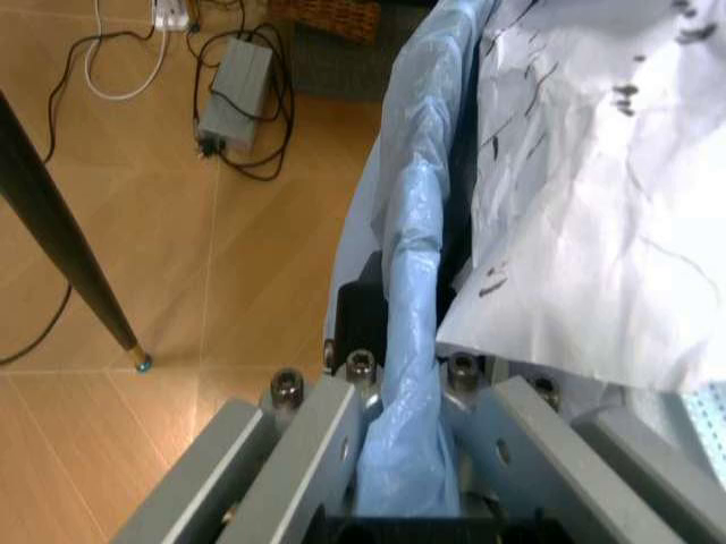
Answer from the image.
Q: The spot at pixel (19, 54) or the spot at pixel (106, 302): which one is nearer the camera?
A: That's the spot at pixel (106, 302).
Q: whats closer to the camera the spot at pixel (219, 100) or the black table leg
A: The black table leg is nearer.
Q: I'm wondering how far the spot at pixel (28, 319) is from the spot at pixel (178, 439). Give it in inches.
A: Looks like 15.4 inches.
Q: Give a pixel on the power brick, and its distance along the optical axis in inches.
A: (238, 91), 37.9 inches
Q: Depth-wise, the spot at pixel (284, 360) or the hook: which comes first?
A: I can't spot any hook.
